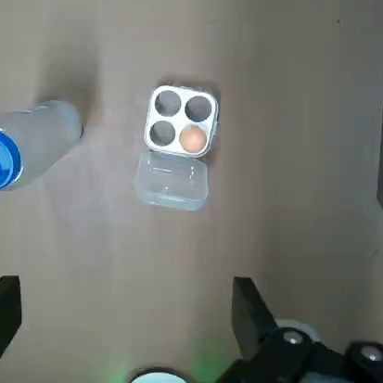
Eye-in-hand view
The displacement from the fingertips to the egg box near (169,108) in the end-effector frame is 3.4 cm right, 8.7 cm up and 42.6 cm forward.
